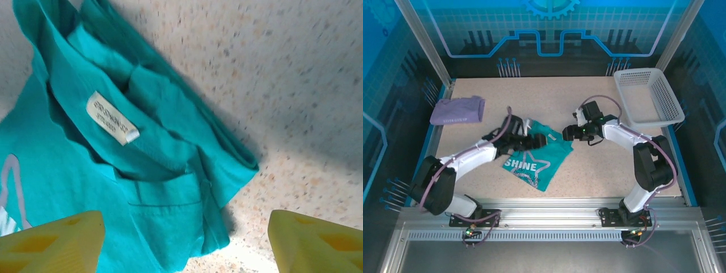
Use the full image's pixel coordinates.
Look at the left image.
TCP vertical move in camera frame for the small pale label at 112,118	Up
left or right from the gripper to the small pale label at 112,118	Left
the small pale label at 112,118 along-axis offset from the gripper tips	79 millimetres
